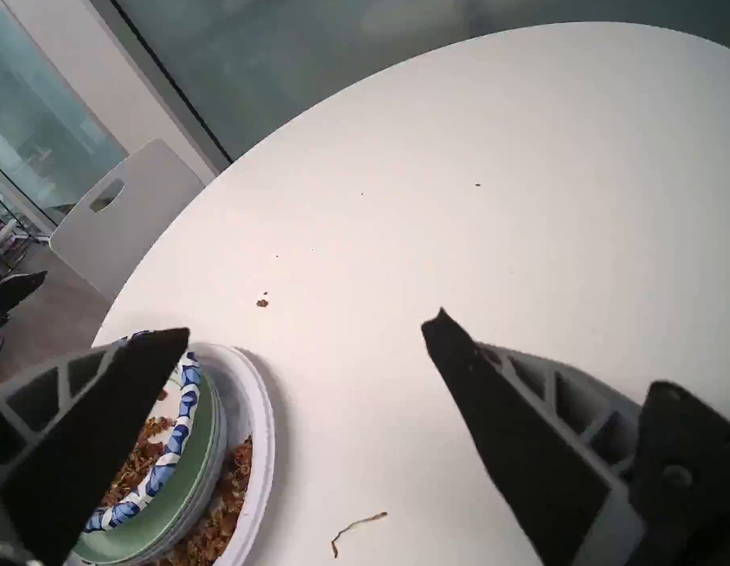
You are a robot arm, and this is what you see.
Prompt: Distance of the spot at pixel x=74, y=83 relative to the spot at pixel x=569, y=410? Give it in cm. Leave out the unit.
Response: 175.2

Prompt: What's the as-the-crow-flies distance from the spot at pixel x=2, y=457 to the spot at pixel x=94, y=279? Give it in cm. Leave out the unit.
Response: 107.0

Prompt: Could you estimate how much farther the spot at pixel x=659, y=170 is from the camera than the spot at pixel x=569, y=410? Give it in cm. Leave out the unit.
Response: 23.0

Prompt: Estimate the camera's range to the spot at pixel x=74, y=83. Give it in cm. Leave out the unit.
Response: 118.0

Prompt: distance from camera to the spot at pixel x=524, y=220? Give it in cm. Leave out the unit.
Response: 33.9

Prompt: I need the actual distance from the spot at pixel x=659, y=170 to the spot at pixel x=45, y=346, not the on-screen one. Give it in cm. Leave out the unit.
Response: 316.4

